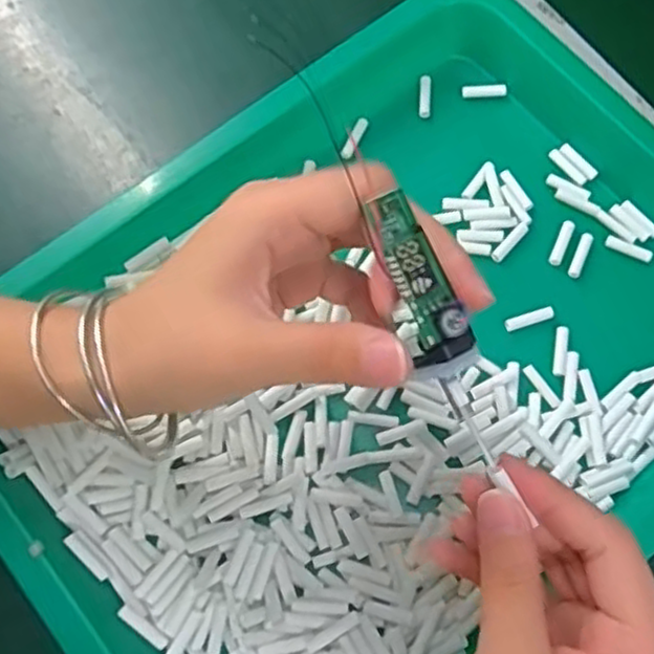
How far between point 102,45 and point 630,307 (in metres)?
0.304

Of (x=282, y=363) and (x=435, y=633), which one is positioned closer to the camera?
(x=282, y=363)

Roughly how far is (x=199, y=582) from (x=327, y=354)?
0.487ft

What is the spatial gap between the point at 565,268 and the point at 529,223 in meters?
0.028

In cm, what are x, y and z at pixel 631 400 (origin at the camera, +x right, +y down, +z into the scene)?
(13.6, 3.3, 31.7)

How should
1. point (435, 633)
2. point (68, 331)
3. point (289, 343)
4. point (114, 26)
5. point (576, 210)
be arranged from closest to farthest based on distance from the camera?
1. point (289, 343)
2. point (68, 331)
3. point (435, 633)
4. point (576, 210)
5. point (114, 26)

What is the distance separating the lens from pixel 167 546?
0.315 meters

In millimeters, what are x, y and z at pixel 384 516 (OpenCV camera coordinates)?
(25, 80, 311)

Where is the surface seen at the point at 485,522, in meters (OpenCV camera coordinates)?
(0.049, 0.060, 0.221)

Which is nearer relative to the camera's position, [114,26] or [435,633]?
[435,633]

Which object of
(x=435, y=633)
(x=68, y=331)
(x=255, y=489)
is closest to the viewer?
(x=68, y=331)

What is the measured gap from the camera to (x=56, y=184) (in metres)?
0.387

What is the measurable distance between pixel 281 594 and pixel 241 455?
6.0 centimetres

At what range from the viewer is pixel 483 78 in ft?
1.232

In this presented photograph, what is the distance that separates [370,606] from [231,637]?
57 millimetres

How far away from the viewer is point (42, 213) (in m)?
0.384

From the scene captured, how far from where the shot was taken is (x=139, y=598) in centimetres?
30.7

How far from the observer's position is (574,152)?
0.360 m

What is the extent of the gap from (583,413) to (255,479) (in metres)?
0.145

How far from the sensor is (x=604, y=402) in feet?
1.045

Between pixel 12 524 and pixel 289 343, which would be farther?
pixel 12 524

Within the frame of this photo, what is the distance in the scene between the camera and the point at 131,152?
0.391m

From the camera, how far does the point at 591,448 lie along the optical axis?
311 mm
